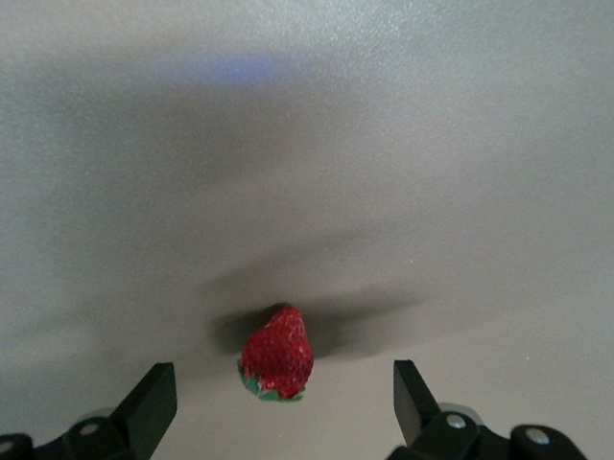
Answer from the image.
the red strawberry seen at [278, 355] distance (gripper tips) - 2 cm
